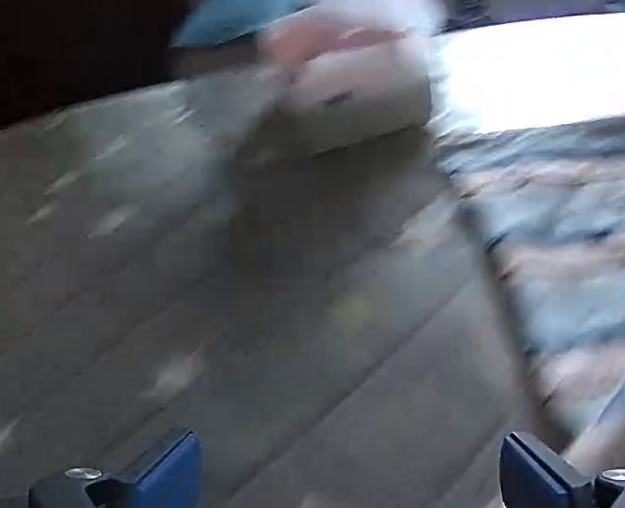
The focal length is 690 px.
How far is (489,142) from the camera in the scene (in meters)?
0.371

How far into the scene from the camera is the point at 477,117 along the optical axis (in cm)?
39.9

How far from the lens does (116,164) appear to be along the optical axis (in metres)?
0.460

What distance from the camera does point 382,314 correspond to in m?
0.274

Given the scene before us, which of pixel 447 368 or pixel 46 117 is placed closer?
pixel 447 368

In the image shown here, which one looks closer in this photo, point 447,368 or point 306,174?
point 447,368

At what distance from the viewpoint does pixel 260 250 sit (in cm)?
33.2

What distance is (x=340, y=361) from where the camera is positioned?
25.8 centimetres

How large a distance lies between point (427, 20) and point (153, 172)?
197 millimetres

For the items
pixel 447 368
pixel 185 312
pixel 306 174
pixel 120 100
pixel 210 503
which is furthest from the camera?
pixel 120 100

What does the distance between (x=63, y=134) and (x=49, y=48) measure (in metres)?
1.857

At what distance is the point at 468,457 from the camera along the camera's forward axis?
208 mm

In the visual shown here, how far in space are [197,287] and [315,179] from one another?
9.8 centimetres

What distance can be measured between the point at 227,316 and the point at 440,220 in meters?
0.108

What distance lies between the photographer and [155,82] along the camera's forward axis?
215.3 cm

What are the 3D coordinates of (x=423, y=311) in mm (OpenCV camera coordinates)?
(44, 23, 270)

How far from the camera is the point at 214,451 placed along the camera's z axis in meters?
0.234

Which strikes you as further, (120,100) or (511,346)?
(120,100)

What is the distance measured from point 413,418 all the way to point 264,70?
388 mm

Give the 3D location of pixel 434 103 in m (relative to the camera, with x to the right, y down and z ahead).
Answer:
(0.076, -0.096, 0.423)

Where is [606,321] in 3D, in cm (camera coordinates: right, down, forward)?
(11.1, 2.5, 24.2)

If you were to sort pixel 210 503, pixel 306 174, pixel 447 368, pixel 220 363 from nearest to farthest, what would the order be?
1. pixel 210 503
2. pixel 447 368
3. pixel 220 363
4. pixel 306 174

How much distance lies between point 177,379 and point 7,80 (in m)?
2.336
